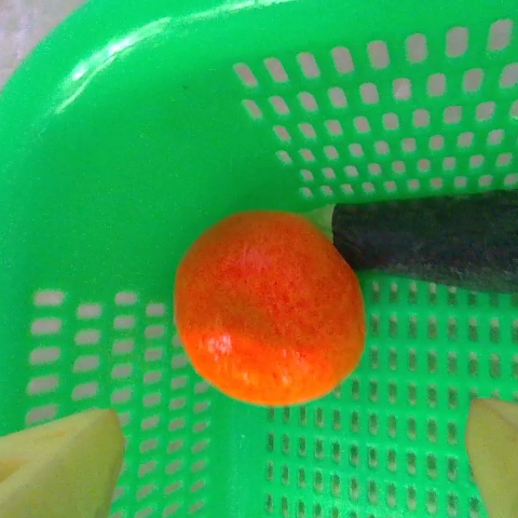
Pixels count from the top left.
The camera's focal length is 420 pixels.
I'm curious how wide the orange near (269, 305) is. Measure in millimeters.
56 millimeters

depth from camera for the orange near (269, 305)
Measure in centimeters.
11.4 centimeters

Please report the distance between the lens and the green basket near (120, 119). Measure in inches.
3.9 inches

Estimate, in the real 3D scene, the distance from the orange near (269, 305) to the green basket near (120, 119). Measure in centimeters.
6.0 centimeters

